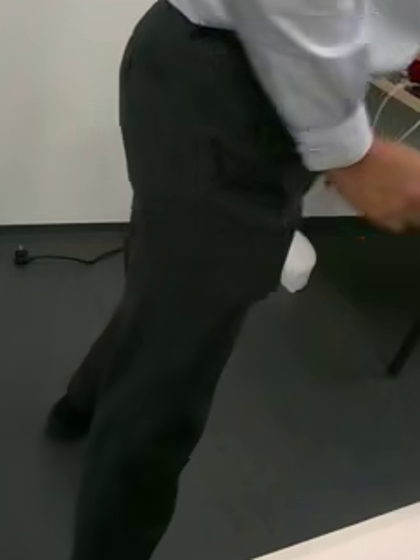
| distance camera to the spot at pixel <109, 427> | 0.83 m |
| Euclidean the spot at pixel <45, 187>–the spot at pixel <23, 184> | 0.07 m |
| measured depth of the spot at pixel <31, 320> | 1.78 m |
| distance from camera to the spot at pixel <118, 270> | 2.08 m |
| the spot at pixel <31, 320> → the spot at pixel <118, 270> length | 0.38 m |
| nearer to lens (the spot at pixel <23, 184> / the spot at pixel <389, 550>) | the spot at pixel <389, 550> |
| the spot at pixel <47, 291> depth estimate | 1.90 m |
